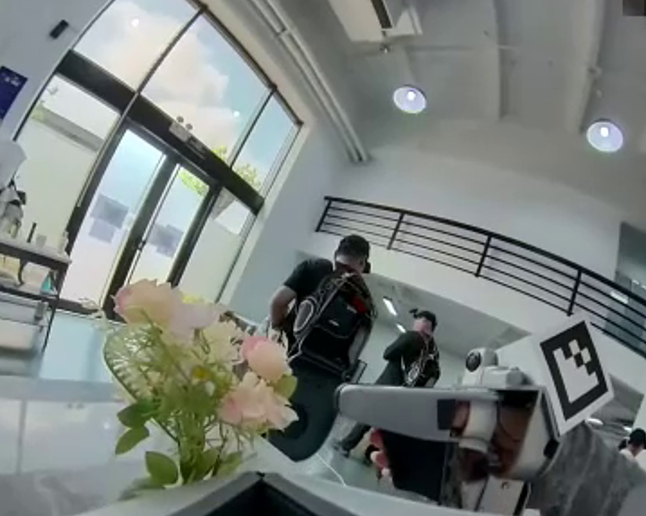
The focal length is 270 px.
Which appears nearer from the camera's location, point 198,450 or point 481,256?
point 198,450

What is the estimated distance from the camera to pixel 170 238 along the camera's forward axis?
3355 mm

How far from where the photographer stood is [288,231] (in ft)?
16.139

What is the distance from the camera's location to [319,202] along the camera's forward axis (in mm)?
5500

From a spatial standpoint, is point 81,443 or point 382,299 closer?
point 81,443

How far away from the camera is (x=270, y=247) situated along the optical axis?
15.137ft

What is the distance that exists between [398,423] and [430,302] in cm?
485.0

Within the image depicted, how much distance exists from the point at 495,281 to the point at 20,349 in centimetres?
562.3

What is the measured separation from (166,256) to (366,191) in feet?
12.385

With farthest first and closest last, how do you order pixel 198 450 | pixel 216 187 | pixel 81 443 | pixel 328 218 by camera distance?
pixel 328 218 → pixel 216 187 → pixel 81 443 → pixel 198 450

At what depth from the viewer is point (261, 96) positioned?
4238 mm

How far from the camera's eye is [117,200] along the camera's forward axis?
272.5 centimetres

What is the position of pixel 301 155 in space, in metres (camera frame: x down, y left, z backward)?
(-1.793, 0.329, -4.864)

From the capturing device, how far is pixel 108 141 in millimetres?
2501

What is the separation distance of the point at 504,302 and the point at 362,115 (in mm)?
4382

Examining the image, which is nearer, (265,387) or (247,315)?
(265,387)

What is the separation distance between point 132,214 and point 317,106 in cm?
363.1

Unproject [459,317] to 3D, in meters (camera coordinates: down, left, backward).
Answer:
(0.882, -2.312, -4.451)

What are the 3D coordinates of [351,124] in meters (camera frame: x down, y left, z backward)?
(-2.419, -0.570, -5.087)

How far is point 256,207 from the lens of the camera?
4.491 meters

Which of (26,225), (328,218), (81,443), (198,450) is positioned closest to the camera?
(198,450)

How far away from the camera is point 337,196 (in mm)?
5649

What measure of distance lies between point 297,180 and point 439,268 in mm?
2748
